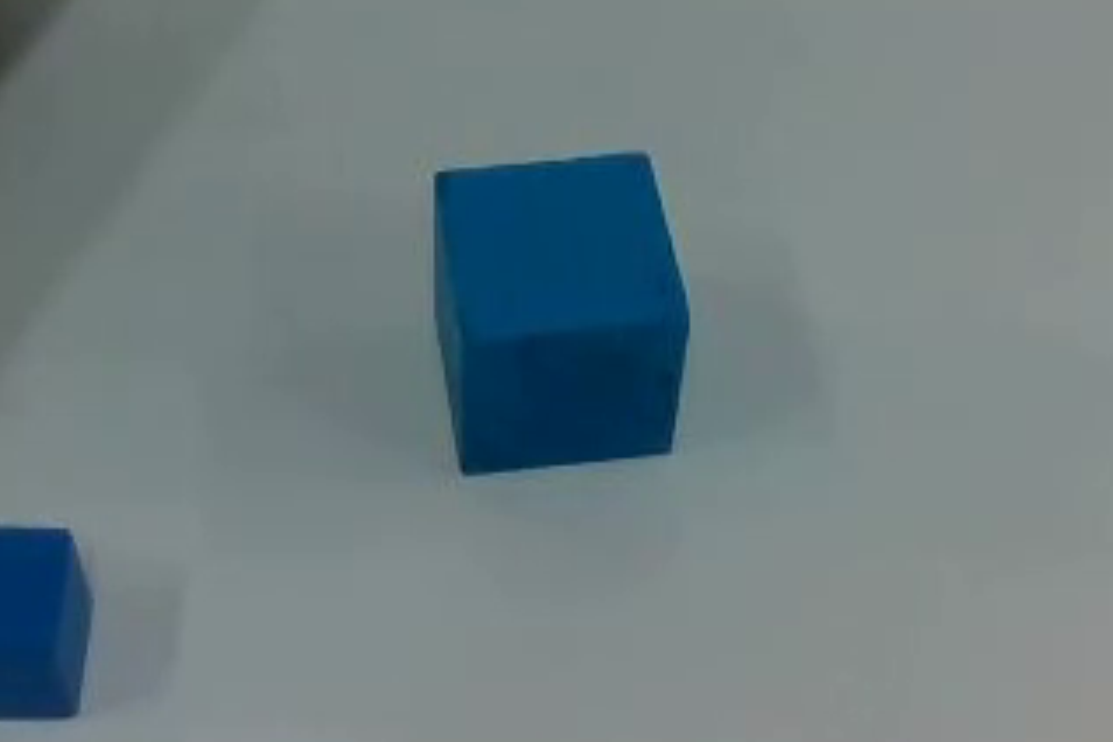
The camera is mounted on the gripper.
[request] The large blue block located at <561, 313> is the target. Which way does the small blue block located at <1, 621> have to move in the image to reach it, right or left?
[reply] right
[request] Is the large blue block located at <561, 313> wider than 0.1 m in width? Answer yes or no.
[reply] no
[request] Should the small blue block located at <1, 621> go down or up in the frame in order to reach the large blue block located at <561, 313>?
[reply] up
